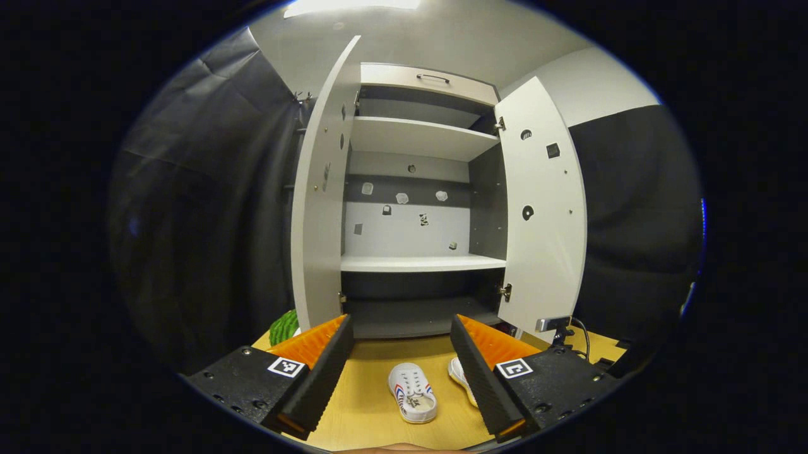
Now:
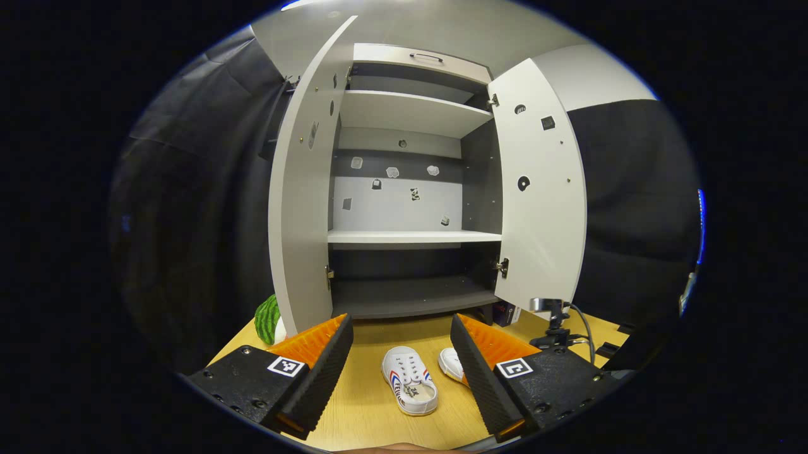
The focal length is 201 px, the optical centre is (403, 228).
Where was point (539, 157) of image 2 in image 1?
[543, 187]
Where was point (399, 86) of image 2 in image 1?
[407, 110]
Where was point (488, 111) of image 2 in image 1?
[495, 135]
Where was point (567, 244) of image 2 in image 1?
[565, 273]
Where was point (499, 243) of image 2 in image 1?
[503, 269]
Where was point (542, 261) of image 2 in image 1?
[542, 288]
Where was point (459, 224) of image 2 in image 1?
[467, 249]
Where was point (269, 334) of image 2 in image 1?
hidden
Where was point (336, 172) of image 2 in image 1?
[348, 198]
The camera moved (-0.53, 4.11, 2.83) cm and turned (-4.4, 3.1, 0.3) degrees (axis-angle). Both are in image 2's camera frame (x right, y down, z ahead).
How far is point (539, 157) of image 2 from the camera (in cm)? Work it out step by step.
Match in image 1: (543, 187)
Lens distortion: too large to triangulate
Depth ≈ 34.6 cm
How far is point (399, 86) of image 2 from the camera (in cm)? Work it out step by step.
Match in image 1: (407, 110)
Lens distortion: too large to triangulate
Depth ≈ 55.5 cm
